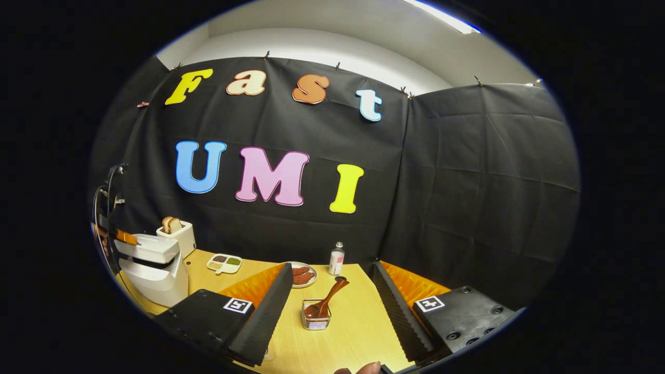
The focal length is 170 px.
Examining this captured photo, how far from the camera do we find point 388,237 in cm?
104.7

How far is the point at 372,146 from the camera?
3.318 ft

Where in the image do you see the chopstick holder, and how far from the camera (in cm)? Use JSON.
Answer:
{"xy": [315, 315], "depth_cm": 34.7}

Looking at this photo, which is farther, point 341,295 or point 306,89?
point 306,89

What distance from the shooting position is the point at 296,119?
32.66 inches

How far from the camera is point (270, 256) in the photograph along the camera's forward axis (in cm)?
84.6

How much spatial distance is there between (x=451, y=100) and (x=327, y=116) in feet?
2.868

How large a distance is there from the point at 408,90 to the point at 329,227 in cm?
152.5

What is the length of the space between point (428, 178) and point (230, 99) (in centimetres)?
126.3

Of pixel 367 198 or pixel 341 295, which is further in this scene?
pixel 367 198

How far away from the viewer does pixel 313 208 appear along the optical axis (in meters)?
0.906

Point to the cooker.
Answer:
(156, 267)

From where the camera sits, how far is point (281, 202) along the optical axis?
847 millimetres

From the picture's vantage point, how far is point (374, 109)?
101.6cm

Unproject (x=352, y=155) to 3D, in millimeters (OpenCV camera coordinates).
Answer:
(117, -239, 963)

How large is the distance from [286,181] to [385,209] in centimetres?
66.1

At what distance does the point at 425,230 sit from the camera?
0.826 metres

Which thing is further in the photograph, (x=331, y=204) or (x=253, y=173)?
(x=331, y=204)

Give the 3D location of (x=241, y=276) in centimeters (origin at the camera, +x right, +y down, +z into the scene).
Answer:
(-39.0, 41.8, 54.9)
